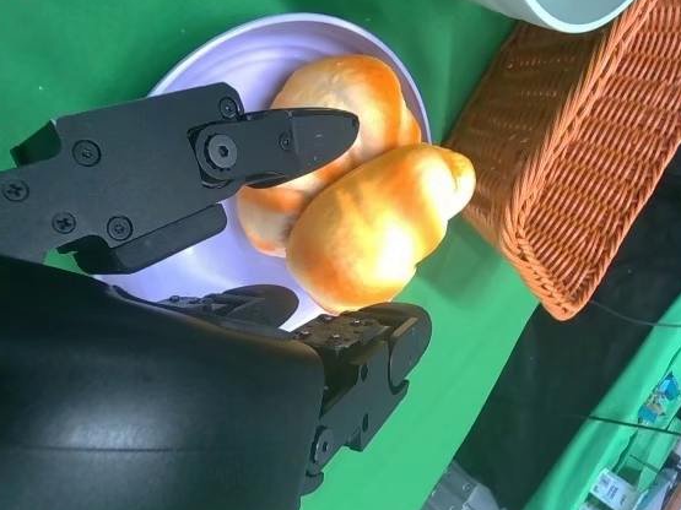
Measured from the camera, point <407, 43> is 0.274 m away.
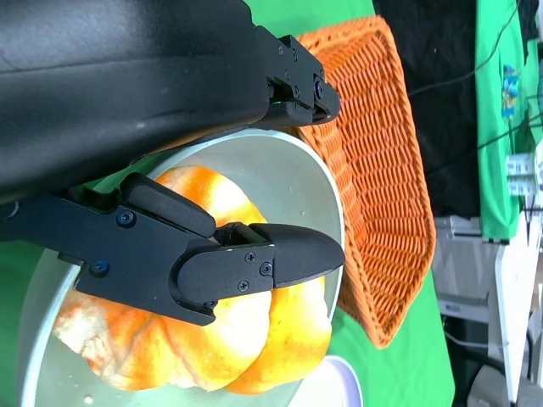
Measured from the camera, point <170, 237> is 0.089 m away.
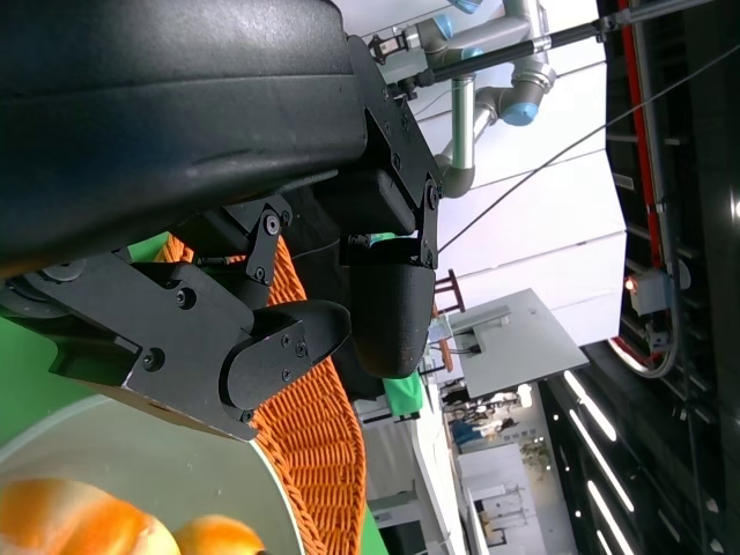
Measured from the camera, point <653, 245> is 4.055 m away.
